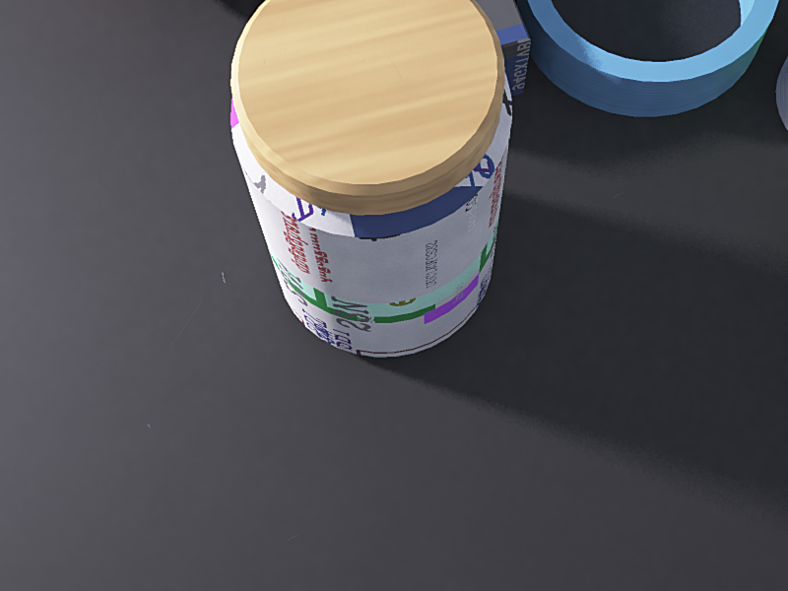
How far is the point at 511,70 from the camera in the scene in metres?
0.41

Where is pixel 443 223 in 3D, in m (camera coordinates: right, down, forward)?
(0.013, -0.018, 0.294)

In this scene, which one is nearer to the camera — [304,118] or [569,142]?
[304,118]

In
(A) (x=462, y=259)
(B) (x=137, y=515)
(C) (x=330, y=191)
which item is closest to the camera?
(C) (x=330, y=191)

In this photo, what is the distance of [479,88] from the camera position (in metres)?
0.28

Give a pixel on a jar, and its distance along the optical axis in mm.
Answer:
(374, 162), 275 mm

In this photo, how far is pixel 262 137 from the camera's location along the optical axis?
0.28 meters

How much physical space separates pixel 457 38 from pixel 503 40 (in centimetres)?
10.7

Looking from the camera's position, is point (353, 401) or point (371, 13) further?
point (353, 401)

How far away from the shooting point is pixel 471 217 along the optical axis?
304 mm

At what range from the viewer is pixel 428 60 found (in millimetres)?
285

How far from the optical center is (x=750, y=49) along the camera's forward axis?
1.314ft

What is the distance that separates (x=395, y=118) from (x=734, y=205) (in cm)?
17.3

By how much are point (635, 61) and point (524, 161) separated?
51mm

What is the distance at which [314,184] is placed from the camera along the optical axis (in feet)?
0.90

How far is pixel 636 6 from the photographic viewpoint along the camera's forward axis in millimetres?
435

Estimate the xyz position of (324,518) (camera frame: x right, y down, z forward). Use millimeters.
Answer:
(-22, 71, 369)

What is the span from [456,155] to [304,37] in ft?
0.16
